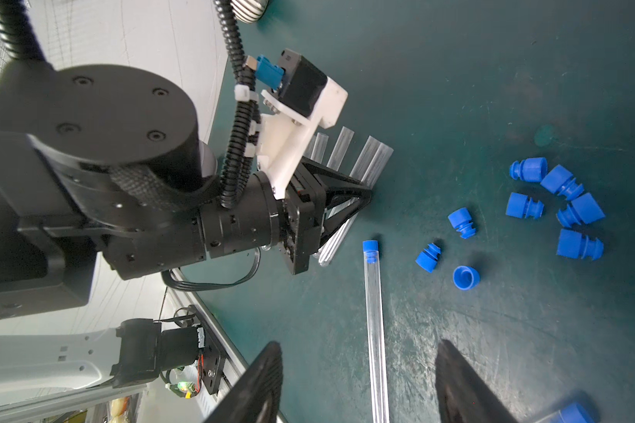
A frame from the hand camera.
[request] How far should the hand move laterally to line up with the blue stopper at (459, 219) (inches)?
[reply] right 3.3 in
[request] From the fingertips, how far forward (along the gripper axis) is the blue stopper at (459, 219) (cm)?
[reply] 12.1 cm
